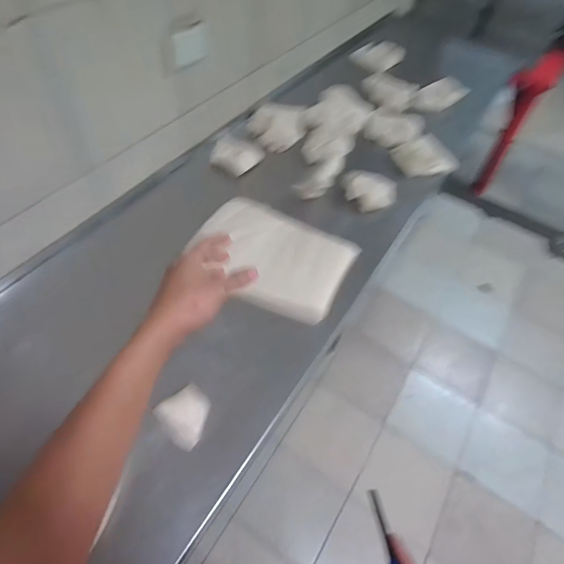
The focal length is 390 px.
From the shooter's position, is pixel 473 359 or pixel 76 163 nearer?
pixel 76 163

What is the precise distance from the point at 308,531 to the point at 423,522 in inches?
16.79

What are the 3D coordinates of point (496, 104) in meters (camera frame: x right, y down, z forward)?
(1.170, -0.968, 2.112)

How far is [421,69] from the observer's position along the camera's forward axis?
1704 millimetres

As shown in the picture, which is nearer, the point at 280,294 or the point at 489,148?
the point at 280,294

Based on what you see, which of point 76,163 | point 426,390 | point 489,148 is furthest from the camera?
point 489,148

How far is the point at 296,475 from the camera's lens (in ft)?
4.467

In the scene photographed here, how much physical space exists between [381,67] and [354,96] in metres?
0.361

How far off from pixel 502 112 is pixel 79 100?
2210 mm

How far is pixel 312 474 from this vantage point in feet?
4.565

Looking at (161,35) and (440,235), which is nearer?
(161,35)

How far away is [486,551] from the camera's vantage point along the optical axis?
126.5 centimetres

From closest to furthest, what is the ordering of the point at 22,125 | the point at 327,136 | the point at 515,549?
the point at 22,125
the point at 327,136
the point at 515,549

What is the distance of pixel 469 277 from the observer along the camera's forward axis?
6.392 ft

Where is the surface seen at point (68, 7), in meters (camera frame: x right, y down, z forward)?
(-0.360, -0.462, 0.652)

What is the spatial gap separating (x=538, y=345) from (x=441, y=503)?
3.037 feet

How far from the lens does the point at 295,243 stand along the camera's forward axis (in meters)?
0.919

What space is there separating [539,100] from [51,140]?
2.476m

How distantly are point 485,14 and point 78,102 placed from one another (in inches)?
86.29

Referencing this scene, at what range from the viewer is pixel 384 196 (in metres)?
0.984

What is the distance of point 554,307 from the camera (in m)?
1.874

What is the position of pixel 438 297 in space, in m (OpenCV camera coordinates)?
(0.817, 0.081, 2.019)

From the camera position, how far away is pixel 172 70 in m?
0.876
